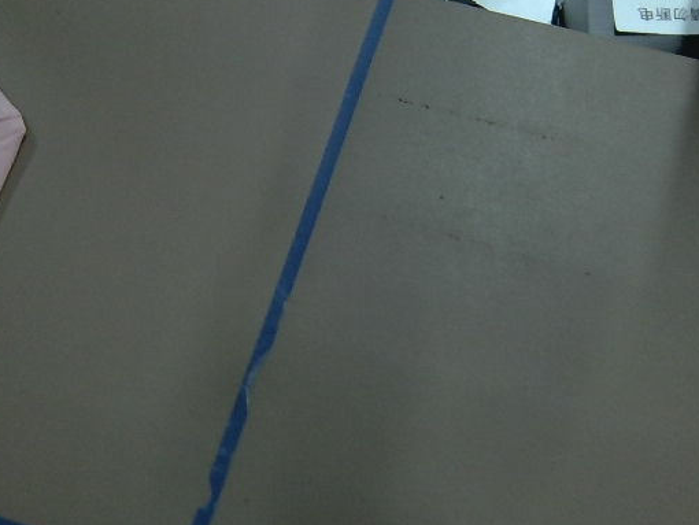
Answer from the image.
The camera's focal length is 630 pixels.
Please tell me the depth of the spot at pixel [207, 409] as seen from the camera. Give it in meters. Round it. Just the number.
0.38

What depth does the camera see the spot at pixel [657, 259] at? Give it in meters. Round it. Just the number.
0.38

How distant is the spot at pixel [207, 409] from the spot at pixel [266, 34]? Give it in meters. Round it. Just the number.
0.25

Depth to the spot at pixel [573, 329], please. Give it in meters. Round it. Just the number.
0.38

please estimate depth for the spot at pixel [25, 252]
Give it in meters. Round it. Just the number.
0.41

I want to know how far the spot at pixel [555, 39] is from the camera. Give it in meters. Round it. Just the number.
0.42

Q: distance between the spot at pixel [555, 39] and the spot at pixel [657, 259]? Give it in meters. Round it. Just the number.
0.16

